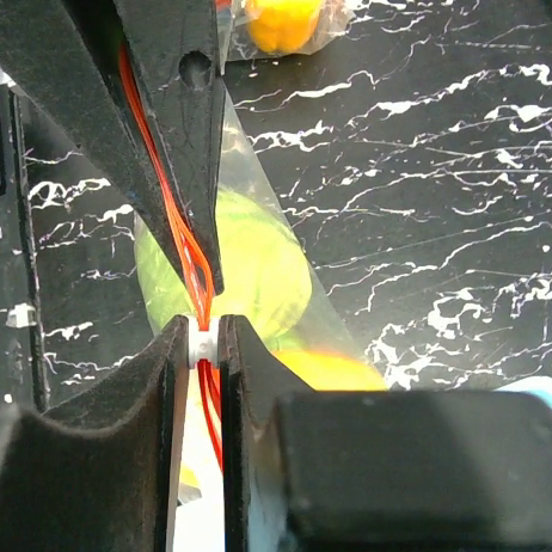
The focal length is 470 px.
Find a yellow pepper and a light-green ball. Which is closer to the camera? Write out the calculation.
Yellow pepper: at (283, 7), depth ≈ 37.5 cm
Light-green ball: at (264, 265), depth ≈ 25.5 cm
Depths: 25.5 < 37.5
Answer: light-green ball
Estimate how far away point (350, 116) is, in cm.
41.6
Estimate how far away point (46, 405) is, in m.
0.380
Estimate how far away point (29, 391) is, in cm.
38.5
